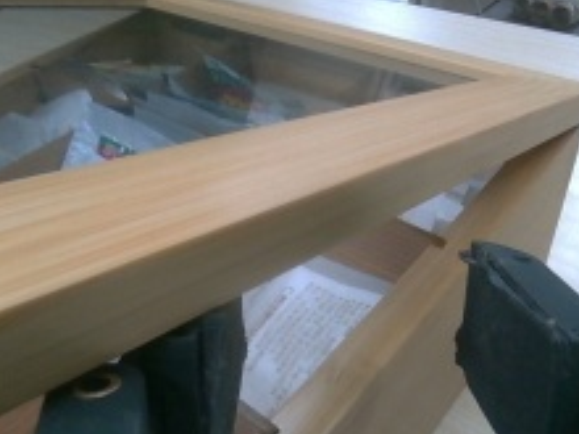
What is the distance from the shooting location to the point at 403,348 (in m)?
0.133

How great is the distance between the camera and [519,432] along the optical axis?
3.03 inches

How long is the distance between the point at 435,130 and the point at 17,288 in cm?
9.8

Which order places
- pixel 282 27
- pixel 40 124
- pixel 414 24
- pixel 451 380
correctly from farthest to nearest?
1. pixel 414 24
2. pixel 282 27
3. pixel 40 124
4. pixel 451 380

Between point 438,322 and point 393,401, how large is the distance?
0.023 metres

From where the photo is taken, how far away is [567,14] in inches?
68.67

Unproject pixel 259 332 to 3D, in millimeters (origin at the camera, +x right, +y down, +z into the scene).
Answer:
(-9, 36, 176)

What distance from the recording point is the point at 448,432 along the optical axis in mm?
190

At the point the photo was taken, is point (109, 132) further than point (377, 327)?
Yes

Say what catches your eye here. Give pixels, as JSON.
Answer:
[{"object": "wooden box", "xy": [180, 209]}]

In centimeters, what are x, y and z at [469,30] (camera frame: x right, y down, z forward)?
(13.4, -13.9, 42.8)

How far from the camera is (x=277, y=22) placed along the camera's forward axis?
0.264 m

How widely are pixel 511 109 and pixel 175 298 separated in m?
0.127

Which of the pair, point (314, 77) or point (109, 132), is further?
point (314, 77)

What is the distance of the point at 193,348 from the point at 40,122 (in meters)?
0.198

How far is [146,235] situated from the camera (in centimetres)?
7.1

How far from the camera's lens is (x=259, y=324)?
0.583 ft

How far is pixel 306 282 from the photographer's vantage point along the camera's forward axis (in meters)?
0.185
